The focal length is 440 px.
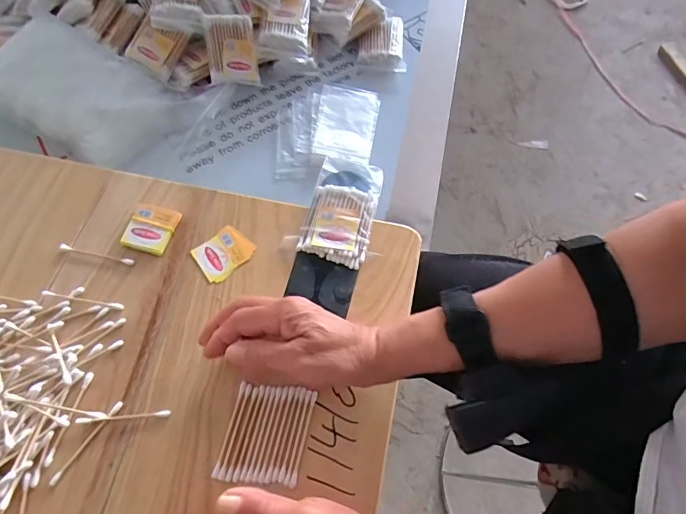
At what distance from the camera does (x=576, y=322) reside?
0.27 meters

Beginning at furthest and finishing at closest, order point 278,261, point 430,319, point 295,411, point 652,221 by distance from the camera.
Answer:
point 278,261 → point 295,411 → point 430,319 → point 652,221

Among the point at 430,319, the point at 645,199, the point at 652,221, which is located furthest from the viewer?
the point at 645,199

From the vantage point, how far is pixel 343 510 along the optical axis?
0.28 meters

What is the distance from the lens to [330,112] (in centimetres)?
54.8

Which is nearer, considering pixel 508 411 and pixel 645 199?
pixel 508 411

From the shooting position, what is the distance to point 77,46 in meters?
0.51

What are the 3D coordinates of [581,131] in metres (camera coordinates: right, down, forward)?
(0.608, -0.320, 1.129)

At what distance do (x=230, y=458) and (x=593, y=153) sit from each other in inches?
43.87

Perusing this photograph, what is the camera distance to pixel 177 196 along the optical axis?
1.451ft

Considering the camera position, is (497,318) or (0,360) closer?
(497,318)

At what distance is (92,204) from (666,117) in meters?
1.31

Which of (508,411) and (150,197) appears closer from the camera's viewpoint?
(508,411)

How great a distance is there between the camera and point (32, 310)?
0.39m

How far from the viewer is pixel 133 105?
1.666 feet

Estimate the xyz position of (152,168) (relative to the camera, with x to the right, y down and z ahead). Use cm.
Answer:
(-22.3, -10.4, 51.9)

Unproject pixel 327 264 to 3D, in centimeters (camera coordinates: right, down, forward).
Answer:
(-1.4, 0.7, 41.1)

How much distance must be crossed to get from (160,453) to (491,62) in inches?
51.39

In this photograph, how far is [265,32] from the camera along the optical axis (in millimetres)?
537

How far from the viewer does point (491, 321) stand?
0.29 meters

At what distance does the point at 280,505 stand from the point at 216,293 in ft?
0.62

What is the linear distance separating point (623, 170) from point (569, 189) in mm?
143

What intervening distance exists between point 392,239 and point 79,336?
28.8 cm
